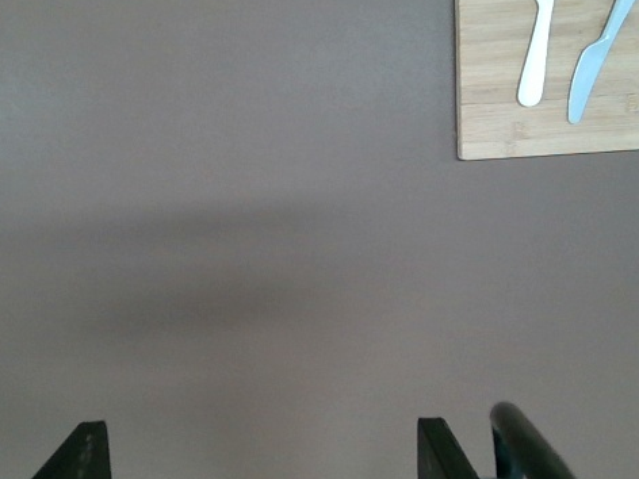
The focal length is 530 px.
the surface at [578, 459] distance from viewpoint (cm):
61.3
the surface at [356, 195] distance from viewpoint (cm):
55.6
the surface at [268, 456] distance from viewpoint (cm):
62.2
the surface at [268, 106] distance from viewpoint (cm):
53.9
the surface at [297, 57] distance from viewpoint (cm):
52.8
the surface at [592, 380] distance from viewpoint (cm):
59.2
